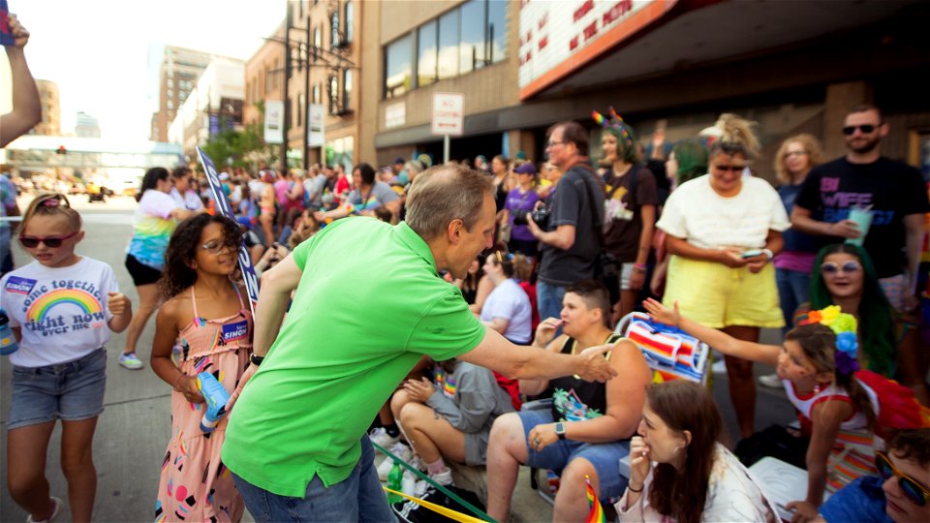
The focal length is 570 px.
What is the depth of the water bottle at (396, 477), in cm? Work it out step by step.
Endpoints: (394, 458), (390, 503)
Actual size ~ 25.1 cm
Size in the image = sqrt((394 - 390)**2 + (503 - 458)**2) = 45 px
Depth = focal length * actual size / size in the image = 570 * 25.1 / 45 = 317.9 cm
